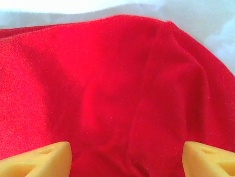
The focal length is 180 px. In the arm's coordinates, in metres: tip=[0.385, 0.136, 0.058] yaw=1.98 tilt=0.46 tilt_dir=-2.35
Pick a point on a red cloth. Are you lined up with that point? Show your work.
Red cloth: pixel (117, 97)
Where the gripper would land: (136, 130)
Gap right in the picture ≈ -0.015 m
Gap up in the picture ≈ 0.023 m
Picture right, in the arm's axes = (cos(yaw), sin(yaw)) = (cos(1.98), sin(1.98)) = (-0.398, 0.917)
Picture up, in the arm's axes = (-sin(yaw), cos(yaw)) = (-0.917, -0.398)
Move = gap right × picture right + gap up × picture up = -0.015 × (-0.398, 0.917) + 0.023 × (-0.917, -0.398) = (-0.015, -0.023) m
New position = tip + move = (0.385, 0.136) + (-0.015, -0.023) = (0.370, 0.113) m
Length of the move = √((-0.015)² + (-0.023)²) = 0.027 m
Lined up (within 0.02 m)? 0.027 ≥ 0.02, so no
